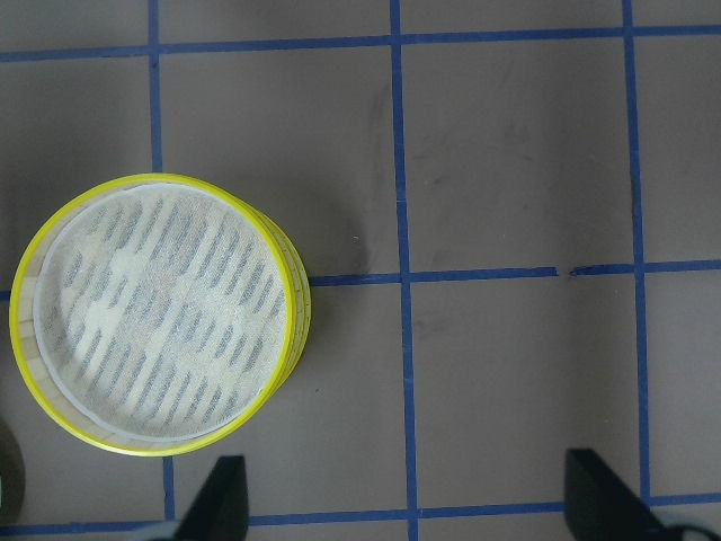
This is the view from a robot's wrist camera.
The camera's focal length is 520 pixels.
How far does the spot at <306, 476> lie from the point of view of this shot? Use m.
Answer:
0.522 m.
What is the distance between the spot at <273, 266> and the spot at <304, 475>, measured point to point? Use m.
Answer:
0.228 m.
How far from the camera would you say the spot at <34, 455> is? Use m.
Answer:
0.520 m.
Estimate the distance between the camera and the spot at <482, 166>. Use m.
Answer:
0.520 m.
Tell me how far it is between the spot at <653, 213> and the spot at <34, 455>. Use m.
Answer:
0.668 m.
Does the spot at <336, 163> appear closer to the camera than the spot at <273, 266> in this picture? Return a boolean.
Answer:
False
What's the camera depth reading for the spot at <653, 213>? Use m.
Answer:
0.522 m.
